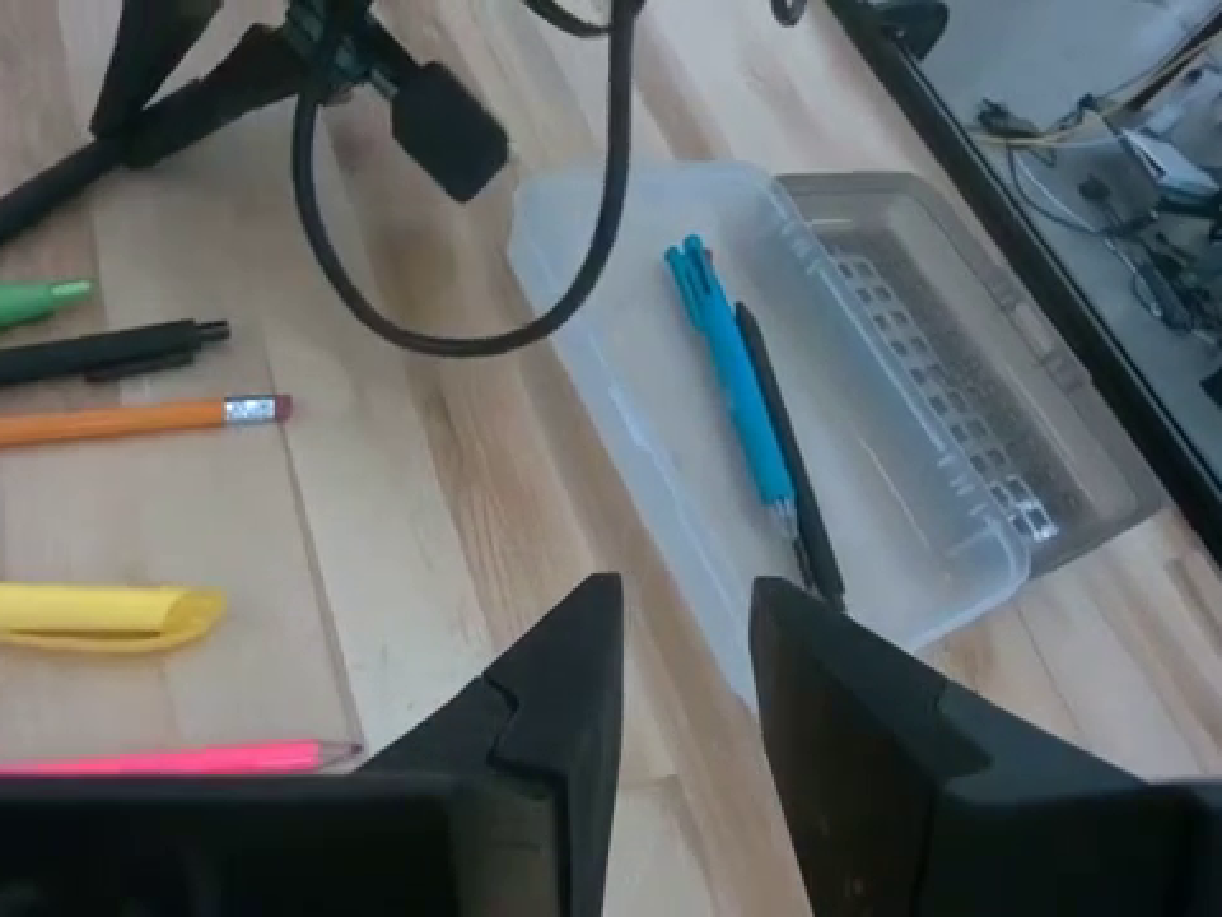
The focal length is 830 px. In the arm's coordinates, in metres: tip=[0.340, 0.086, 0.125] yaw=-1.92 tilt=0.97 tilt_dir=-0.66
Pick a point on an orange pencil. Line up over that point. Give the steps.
Orange pencil: pixel (176, 411)
Spot straight below the gripper: (432, 790)
Gap right in the image ≈ -0.088 m
Gap up in the image ≈ 0.099 m
Image right, in the arm's axes = (cos(yaw), sin(yaw)) = (cos(-1.92), sin(-1.92)) = (-0.342, -0.940)
Image up, in the arm's axes = (-sin(yaw), cos(yaw)) = (0.940, -0.342)
Move = gap right × image right + gap up × image up = -0.088 × (-0.342, -0.940) + 0.099 × (0.940, -0.342) = (0.123, 0.049) m
New position = tip + move = (0.340, 0.086) + (0.123, 0.049) = (0.463, 0.135) m
Length of the move = √(0.123² + 0.049²) = 0.132 m
Lined up before the move (within 0.02 m)? 0.132 ≥ 0.02, so no
